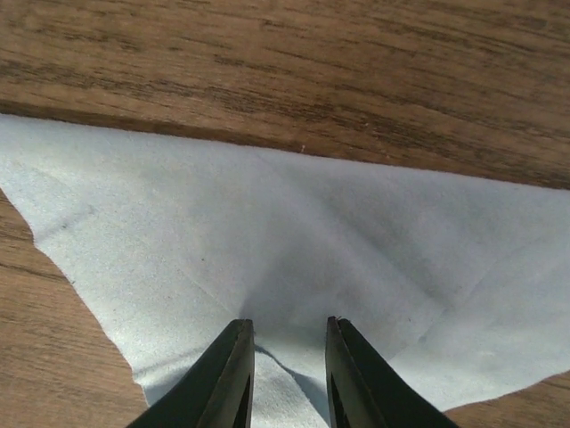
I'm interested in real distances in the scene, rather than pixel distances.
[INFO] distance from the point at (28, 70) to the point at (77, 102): 13 mm.
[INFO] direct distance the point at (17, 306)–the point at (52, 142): 52 mm.
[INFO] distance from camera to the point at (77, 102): 84 mm.
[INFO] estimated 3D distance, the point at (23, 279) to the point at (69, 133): 46 mm.
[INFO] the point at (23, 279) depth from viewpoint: 99 mm.
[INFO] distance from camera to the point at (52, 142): 87 mm.
